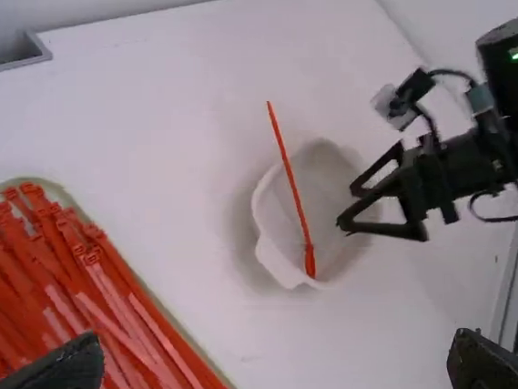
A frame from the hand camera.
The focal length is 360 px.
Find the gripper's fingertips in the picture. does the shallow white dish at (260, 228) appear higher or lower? Higher
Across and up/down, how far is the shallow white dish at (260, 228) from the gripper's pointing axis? 1.5cm to the left, then 8.8cm down
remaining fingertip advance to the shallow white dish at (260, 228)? Roughly 24.2cm
